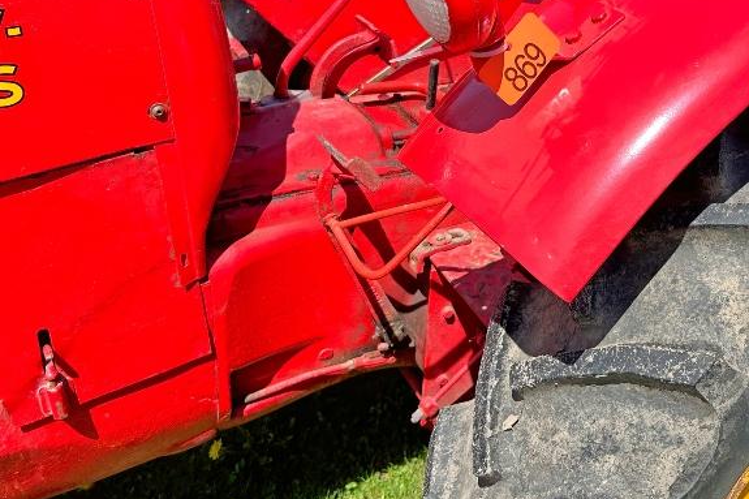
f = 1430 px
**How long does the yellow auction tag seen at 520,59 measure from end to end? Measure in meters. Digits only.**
0.096

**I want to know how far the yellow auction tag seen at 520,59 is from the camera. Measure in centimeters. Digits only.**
165.2

